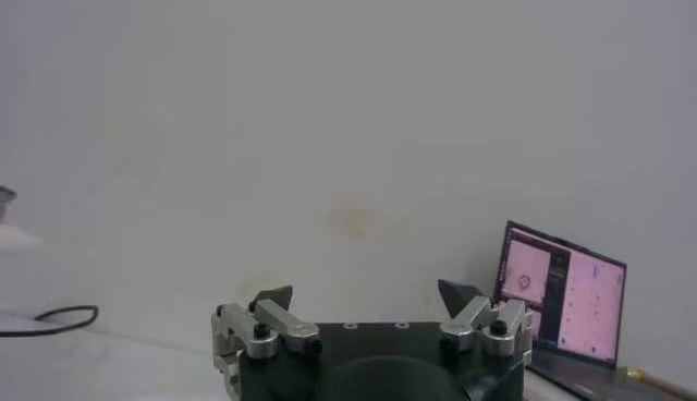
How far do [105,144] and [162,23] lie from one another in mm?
257

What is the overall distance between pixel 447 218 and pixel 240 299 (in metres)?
0.469

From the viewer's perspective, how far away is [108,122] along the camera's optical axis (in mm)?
664

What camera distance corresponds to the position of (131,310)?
64.4 centimetres

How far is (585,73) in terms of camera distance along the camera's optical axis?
89.7 centimetres

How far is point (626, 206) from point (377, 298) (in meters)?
0.706

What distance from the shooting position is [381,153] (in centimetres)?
76.7

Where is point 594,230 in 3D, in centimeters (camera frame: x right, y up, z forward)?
(61.3, -5.9, 89.7)

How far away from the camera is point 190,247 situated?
671mm

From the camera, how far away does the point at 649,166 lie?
3.076ft

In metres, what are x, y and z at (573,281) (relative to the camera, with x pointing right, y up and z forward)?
(0.492, -0.165, 0.789)

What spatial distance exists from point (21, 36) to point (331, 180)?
2.007ft

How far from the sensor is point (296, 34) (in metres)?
0.731

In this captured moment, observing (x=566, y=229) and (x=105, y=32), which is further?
(x=566, y=229)

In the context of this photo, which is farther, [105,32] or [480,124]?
[480,124]

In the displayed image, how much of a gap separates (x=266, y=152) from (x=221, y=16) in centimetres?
28.5

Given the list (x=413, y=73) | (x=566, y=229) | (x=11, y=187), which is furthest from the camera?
(x=566, y=229)

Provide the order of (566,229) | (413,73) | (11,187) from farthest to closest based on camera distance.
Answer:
(566,229)
(413,73)
(11,187)

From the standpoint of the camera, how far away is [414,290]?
0.782 m

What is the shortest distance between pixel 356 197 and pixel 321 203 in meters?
0.075

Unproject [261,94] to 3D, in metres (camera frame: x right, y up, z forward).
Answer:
(-0.178, 0.224, 0.712)

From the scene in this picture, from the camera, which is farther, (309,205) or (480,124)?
(480,124)

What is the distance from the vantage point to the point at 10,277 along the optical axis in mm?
605
